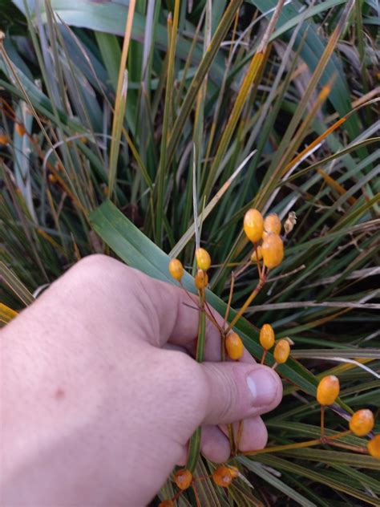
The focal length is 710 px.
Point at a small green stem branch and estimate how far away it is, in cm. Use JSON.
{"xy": [247, 303], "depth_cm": 28.5}
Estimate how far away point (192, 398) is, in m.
0.30
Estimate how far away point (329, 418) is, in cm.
42.0
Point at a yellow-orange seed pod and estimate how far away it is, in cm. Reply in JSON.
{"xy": [272, 250], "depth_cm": 27.9}
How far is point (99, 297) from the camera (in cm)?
30.8
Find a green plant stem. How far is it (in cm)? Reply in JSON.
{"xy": [199, 358], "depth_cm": 31.9}
